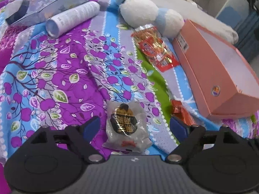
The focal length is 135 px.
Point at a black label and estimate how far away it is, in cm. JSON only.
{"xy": [127, 127], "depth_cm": 18.1}
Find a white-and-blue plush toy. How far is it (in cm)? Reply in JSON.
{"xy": [150, 16], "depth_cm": 39.5}
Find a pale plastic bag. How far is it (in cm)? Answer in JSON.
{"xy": [46, 8], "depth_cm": 24.1}
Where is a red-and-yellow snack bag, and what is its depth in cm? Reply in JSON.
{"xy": [151, 46], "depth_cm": 36.6}
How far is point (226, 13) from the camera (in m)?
1.440
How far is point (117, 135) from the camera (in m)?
0.173
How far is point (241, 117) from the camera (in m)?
0.347
